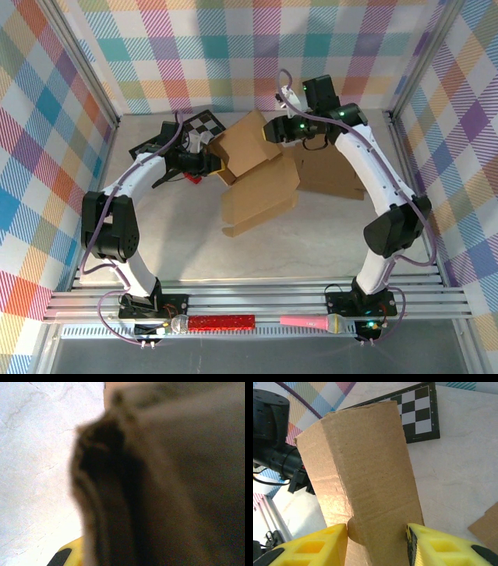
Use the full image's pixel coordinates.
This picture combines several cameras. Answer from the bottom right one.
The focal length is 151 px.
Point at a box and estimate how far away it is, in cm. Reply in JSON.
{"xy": [375, 466], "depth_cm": 8.7}
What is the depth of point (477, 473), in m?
0.346
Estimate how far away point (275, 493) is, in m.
0.723
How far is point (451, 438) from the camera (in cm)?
40.0
